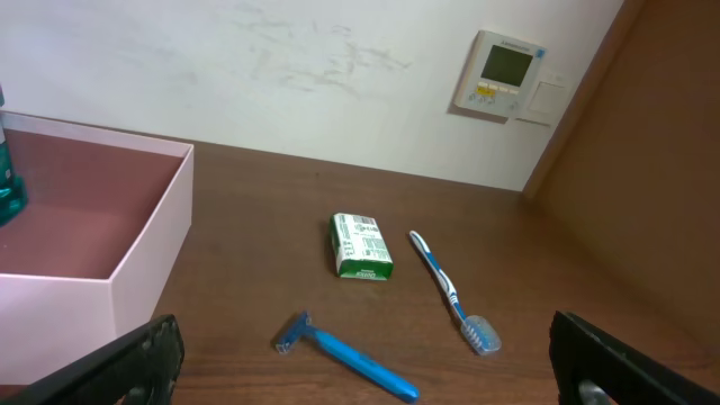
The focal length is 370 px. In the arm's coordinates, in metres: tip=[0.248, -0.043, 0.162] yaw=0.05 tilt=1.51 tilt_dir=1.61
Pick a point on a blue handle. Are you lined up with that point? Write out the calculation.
Blue handle: at (361, 363)
Going straight down, the gripper lands: below the image
Error right in the image ≈ 0.045 m
Error up in the image ≈ 0.124 m
Image right, in the arm's axes = (cos(yaw), sin(yaw)) = (cos(0.05), sin(0.05)) = (0.999, 0.050)
Image up, in the arm's axes = (-sin(yaw), cos(yaw)) = (-0.050, 0.999)
Move = error right · image right + error up · image up = 0.045 · (0.999, 0.050) + 0.124 · (-0.050, 0.999) = (0.039, 0.126) m
New position = tip + move = (0.248, -0.043) + (0.039, 0.126) = (0.287, 0.083) m
Distance to move = √(0.039² + 0.126²) = 0.132 m
Lined up (within 0.02 m)? 0.132 ≥ 0.02, so no
